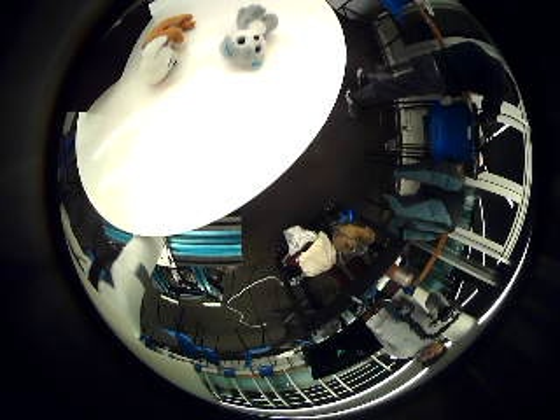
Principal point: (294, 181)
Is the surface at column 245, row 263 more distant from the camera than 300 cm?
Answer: No
